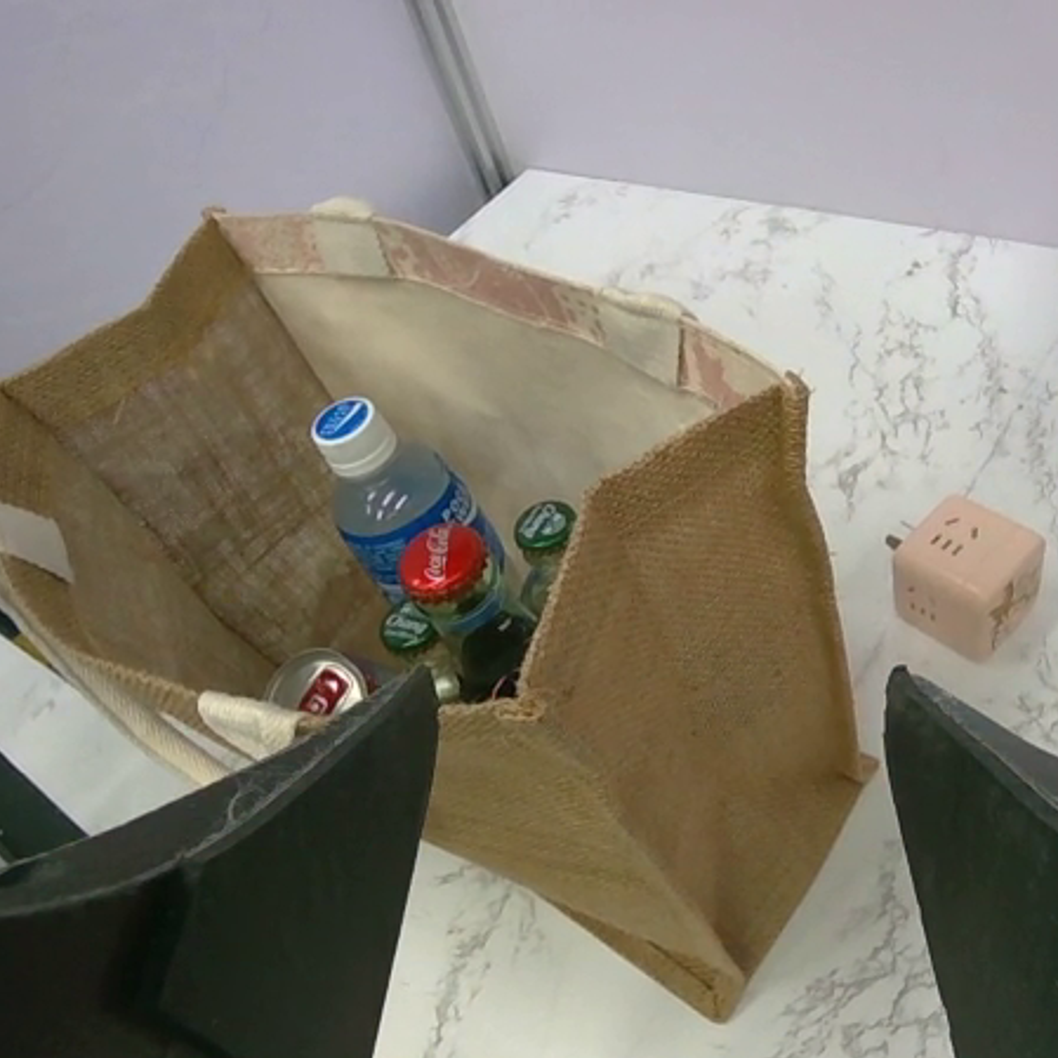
**Question:** Range to the pink cube?
**Answer:** Somewhere near 45.9 centimeters.

**Question:** Would a 3.6 centimeters slot accommodate the pink cube widthwise?
**Answer:** No.

**Question:** Guess how far the can at (321, 682) is from the lens.
**Answer:** The camera is 40.1 centimeters from the can at (321, 682).

